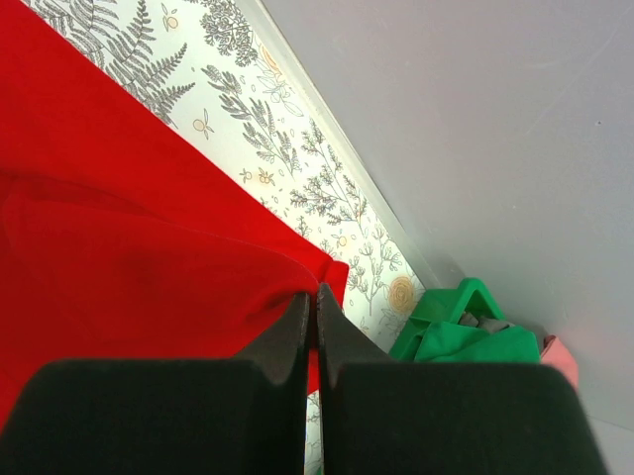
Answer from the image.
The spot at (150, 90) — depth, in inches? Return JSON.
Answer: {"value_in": 10.5}
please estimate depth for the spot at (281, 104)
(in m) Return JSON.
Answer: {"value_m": 0.327}
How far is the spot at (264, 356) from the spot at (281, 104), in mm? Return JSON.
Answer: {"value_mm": 285}
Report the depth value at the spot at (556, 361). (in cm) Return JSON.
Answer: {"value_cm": 38.6}
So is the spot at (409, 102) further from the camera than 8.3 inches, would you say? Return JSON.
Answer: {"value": true}
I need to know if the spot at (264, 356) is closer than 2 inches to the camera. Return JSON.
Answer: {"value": false}
